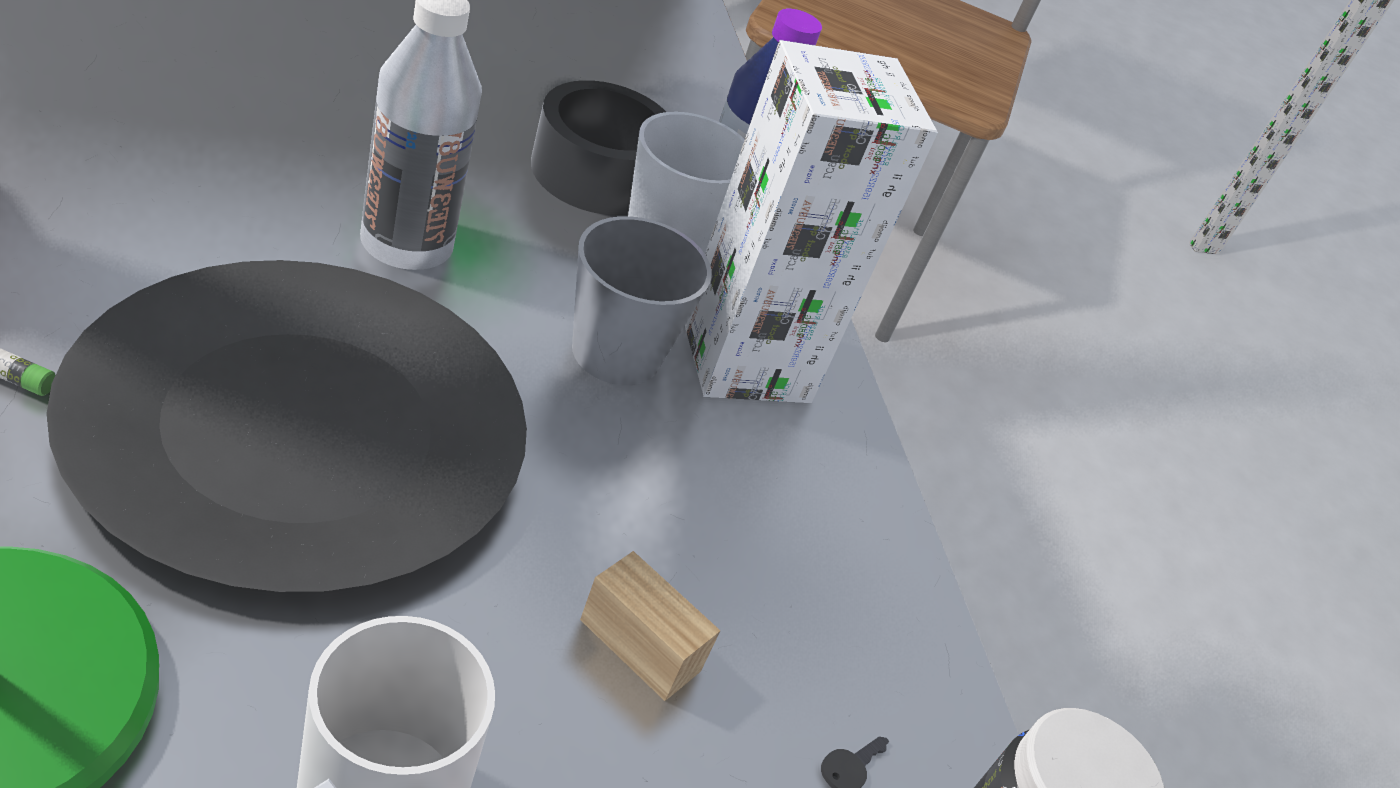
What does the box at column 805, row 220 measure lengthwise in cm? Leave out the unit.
22.2

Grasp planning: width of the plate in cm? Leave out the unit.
24.0

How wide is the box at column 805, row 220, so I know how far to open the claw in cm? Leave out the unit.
10.1

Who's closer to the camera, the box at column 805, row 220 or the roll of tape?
box

